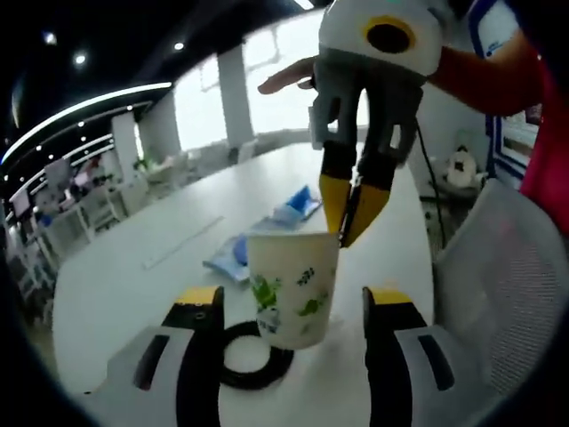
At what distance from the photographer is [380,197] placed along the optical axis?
0.112m

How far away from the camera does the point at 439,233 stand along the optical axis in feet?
4.322

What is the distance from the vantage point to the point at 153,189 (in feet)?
8.206

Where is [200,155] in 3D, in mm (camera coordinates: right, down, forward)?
(-1261, -740, 2308)

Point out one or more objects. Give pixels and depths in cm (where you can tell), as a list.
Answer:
- blue-and-white packet (233, 253): 37.3 cm
- black ring (250, 356)
- paper cup (292, 286): 9.9 cm
- red sleeve (553, 147)

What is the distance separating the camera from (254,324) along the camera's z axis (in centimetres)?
23.0

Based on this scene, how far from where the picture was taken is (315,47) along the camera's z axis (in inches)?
70.77

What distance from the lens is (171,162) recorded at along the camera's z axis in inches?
101.18

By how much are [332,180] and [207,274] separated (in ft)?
1.088

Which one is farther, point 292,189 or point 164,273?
point 292,189

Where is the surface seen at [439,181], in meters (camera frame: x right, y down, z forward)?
(1.393, -0.265, 1.371)

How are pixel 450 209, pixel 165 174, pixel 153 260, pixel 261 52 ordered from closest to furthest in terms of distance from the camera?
pixel 153 260 < pixel 450 209 < pixel 261 52 < pixel 165 174

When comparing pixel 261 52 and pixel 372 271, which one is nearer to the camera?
pixel 372 271

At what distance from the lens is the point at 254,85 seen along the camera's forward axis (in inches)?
96.80

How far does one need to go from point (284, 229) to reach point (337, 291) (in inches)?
8.18

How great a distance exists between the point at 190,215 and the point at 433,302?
725mm

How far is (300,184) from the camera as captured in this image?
758 mm

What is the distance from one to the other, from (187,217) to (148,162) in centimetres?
303.9
